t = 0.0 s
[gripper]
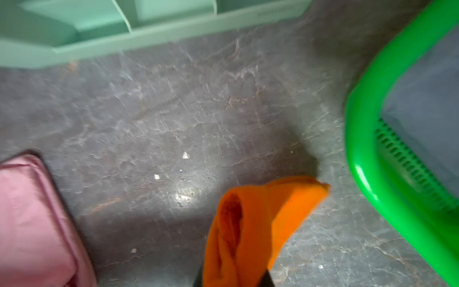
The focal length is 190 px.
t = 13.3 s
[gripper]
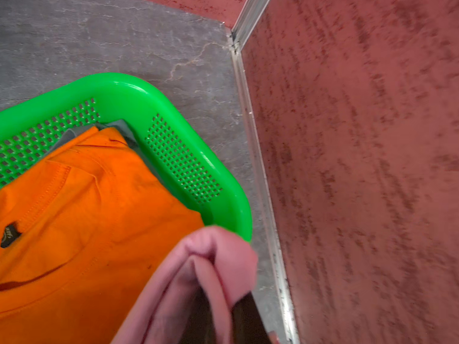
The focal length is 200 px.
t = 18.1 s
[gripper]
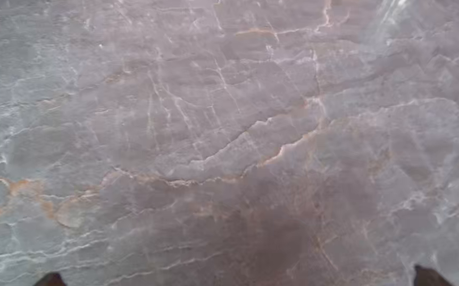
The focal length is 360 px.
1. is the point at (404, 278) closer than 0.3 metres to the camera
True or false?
true
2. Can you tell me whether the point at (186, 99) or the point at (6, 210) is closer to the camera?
the point at (6, 210)
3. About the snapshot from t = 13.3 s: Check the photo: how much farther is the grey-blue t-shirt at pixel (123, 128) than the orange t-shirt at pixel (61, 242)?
0.062 metres
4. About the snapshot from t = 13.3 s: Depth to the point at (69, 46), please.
0.318 metres
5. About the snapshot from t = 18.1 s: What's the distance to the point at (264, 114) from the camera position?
0.235 metres
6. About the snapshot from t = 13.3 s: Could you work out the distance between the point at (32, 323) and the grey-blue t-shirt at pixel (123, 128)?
0.219 metres
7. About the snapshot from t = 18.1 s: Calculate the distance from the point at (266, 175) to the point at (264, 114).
0.041 metres
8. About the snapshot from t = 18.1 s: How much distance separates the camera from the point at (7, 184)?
0.197 metres
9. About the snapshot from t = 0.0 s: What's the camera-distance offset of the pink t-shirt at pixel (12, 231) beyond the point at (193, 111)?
0.062 metres
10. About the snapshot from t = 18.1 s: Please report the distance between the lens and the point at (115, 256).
0.184 metres
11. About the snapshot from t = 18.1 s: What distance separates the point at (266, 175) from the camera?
0.214 metres
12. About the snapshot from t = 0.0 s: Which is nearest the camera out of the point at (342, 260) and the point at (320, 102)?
the point at (320, 102)
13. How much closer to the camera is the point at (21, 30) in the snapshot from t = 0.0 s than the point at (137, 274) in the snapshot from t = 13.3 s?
0.079 metres
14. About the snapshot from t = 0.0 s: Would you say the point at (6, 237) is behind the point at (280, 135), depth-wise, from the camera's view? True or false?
true
